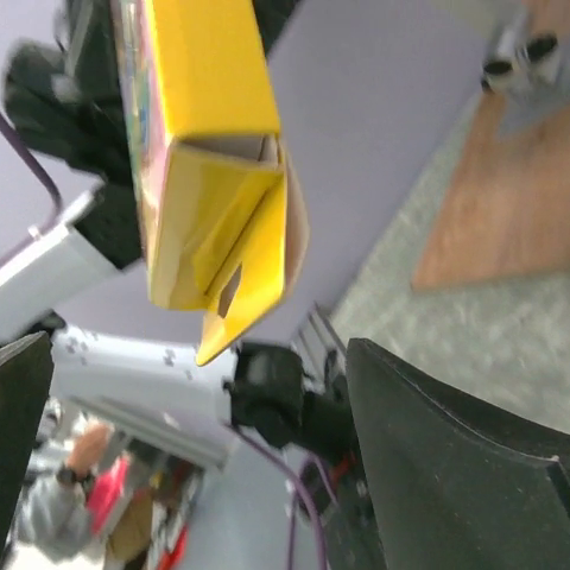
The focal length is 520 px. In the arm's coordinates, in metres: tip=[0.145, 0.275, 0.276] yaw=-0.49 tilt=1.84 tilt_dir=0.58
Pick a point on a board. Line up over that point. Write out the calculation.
Board: at (531, 214)
Spot straight below the gripper: right of the image
Error right in the image ≈ 0.123 m (measured parallel to the ground, though from here the point appears left of the landing spot)
Error up in the image ≈ 0.303 m
Image right, in the arm's axes = (cos(yaw), sin(yaw)) = (cos(-0.49), sin(-0.49)) = (0.882, -0.471)
Image up, in the arm's axes = (-sin(yaw), cos(yaw)) = (0.471, 0.882)
Move = error right × image right + error up × image up = 0.123 × (0.882, -0.471) + 0.303 × (0.471, 0.882) = (0.251, 0.209) m
Target = tip + move = (0.145, 0.275) + (0.251, 0.209) = (0.396, 0.484) m
Distance to move = √(0.251² + 0.209²) = 0.327 m
Lined up before the move (within 0.02 m)? 0.327 ≥ 0.02, so no
